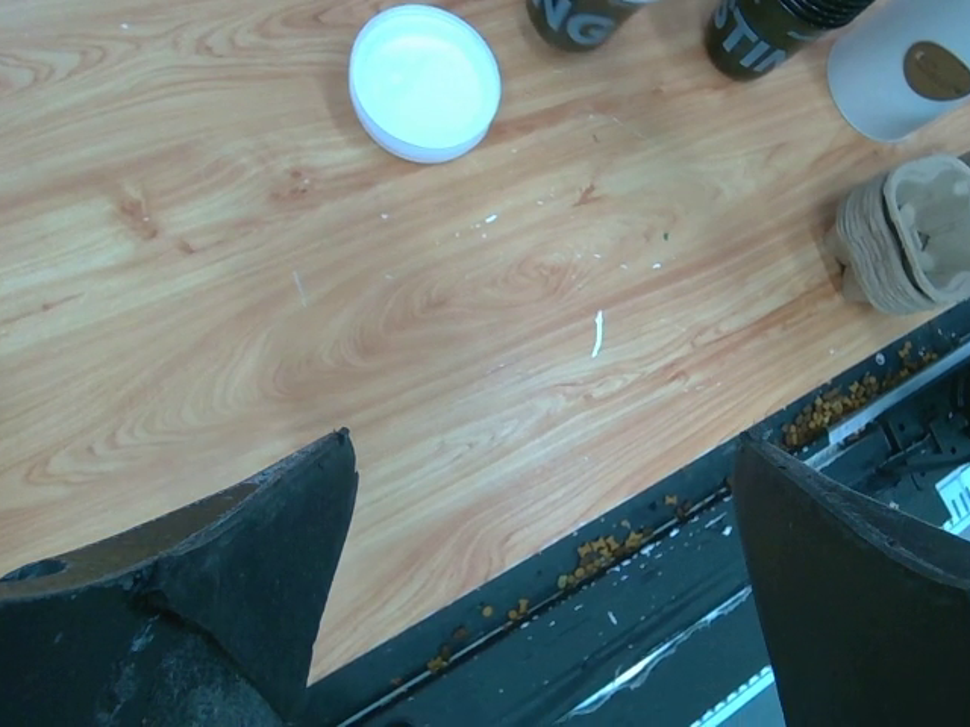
Input: Estimate the distance between the fingertips and the smooth white plastic lid located at [423, 64].
1: 350 mm
2: 222 mm
Output: 1
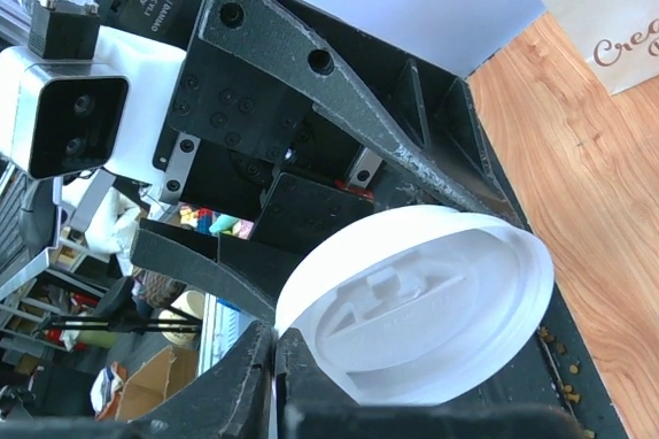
Input: Estimate the distance between the fingertips and the smooth white plastic lid located at [416, 295].
1: 45 mm
2: 27 mm
Output: 1
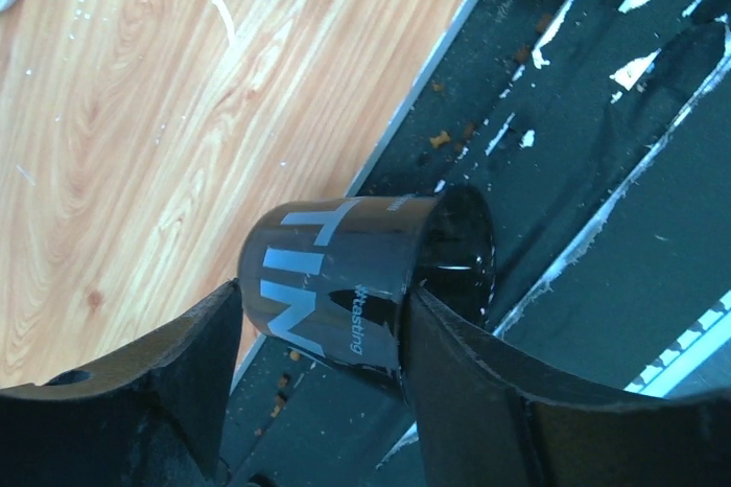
Input: Estimate the distance between the fingertips and the cup located at [337, 254].
Output: 15 mm
